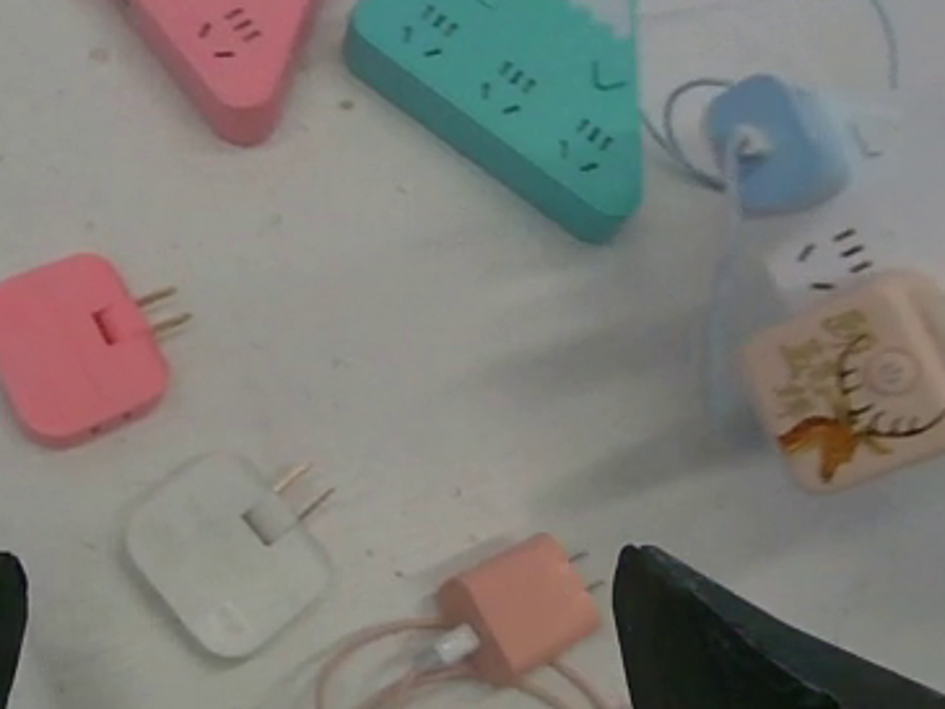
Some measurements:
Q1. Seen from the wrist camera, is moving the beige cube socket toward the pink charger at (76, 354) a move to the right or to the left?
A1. Left

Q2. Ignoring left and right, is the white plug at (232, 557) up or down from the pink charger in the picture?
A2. Down

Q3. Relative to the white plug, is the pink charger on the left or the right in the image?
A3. Left

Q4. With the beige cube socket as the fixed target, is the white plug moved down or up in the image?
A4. Up

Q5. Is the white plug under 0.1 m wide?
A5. Yes

